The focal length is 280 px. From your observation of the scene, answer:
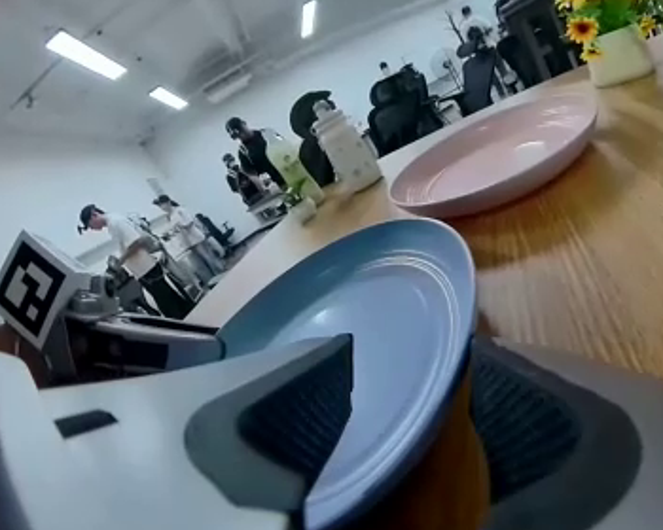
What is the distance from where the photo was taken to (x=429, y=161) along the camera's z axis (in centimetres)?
36.2

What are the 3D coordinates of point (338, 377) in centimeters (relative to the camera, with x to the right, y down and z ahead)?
(0.1, 3.8, 9.8)

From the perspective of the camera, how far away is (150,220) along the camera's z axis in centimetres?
472.8

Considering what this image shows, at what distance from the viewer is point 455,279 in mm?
142

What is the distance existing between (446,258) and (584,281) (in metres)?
0.076

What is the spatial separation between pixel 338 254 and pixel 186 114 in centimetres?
611.5

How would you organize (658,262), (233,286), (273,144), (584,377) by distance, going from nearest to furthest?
(584,377)
(658,262)
(233,286)
(273,144)

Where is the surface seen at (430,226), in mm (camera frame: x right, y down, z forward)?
(59, -22, 164)

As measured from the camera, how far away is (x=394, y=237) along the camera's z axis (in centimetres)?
19.3

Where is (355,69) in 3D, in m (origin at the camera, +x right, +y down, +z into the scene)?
(0.269, -3.601, 4.525)

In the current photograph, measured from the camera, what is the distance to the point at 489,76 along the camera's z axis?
1502 mm

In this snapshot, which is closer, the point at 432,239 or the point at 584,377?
the point at 584,377

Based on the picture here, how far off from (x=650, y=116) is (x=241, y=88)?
589.2 cm

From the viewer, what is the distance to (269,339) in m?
0.236

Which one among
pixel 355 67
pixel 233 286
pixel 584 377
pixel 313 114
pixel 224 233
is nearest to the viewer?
pixel 584 377

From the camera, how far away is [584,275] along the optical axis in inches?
4.42

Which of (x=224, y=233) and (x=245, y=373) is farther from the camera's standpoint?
(x=224, y=233)

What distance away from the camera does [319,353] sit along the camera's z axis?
0.310 feet

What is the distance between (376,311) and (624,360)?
0.430 ft

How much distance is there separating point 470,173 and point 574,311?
0.774 feet

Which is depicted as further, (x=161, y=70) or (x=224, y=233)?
(x=224, y=233)

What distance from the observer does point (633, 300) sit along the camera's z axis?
8.4 centimetres

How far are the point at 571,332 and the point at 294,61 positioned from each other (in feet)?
19.146
